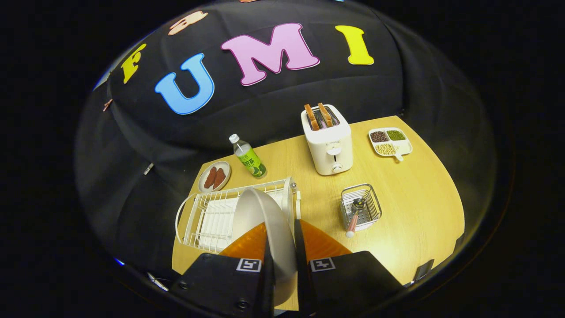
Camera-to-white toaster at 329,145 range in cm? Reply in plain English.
As far as I can tell, the white toaster at 329,145 is 34.5 centimeters from the camera.

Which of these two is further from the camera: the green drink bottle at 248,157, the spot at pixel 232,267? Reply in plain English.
In this photo, of the green drink bottle at 248,157 and the spot at pixel 232,267, the more distant one is the green drink bottle at 248,157.

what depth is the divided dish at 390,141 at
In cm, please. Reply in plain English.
The distance from the camera to the divided dish at 390,141 is 41.9 centimeters.

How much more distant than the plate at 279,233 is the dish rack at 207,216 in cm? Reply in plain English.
How much farther the dish rack at 207,216 is than the plate at 279,233 from the camera: 35.5 centimeters.

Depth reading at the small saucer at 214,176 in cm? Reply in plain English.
Relative to the camera, the small saucer at 214,176 sits at a depth of 60.0 centimeters.

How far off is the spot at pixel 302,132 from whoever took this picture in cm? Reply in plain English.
Looking through the camera, the spot at pixel 302,132 is about 71.8 centimeters away.

